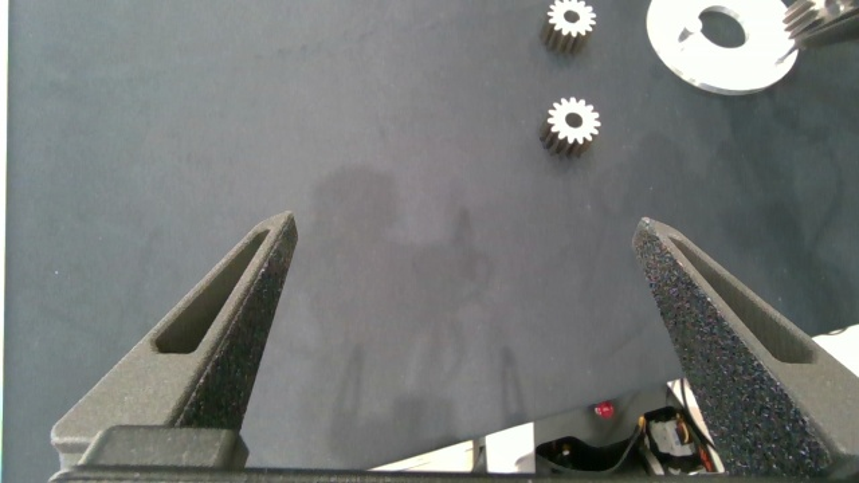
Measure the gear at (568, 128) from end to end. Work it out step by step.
Actual size ≈ 4.5 cm
Edge pixels: (552, 151), (585, 104)
Apparent size = √((585 - 552)² + (151 - 104)²) = 57 px
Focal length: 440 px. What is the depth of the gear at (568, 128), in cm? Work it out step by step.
Distance from the camera = focal length × actual size / apparent size = 440 × 4.5 / 57 = 34.7 cm
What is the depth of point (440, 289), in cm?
32.7
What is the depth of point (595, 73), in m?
0.389
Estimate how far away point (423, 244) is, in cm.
33.7
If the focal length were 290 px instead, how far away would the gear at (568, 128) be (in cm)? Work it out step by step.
Distance from the camera = focal length × actual size / apparent size = 290 × 4.5 / 57 = 22.9 cm
